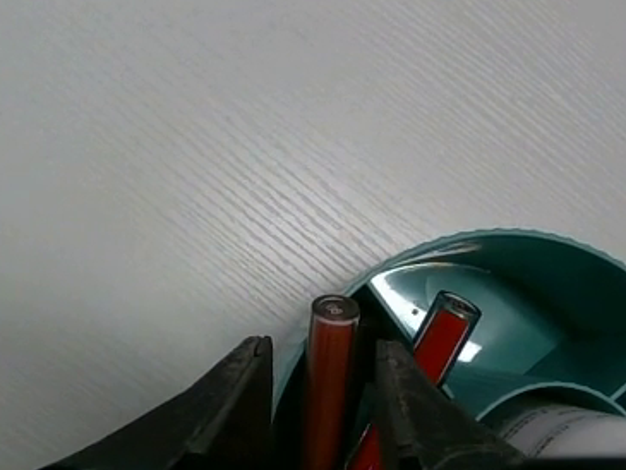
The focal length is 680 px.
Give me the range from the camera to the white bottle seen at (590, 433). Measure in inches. It's 5.7 in away.
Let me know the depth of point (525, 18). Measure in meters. It's roughly 0.313 m from the lens.
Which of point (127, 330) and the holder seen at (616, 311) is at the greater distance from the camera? Point (127, 330).
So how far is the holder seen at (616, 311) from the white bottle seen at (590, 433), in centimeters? 8.7 cm or so.
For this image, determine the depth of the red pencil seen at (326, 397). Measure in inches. About 7.1 in from the camera.
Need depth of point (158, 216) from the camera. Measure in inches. 10.9 in from the camera.
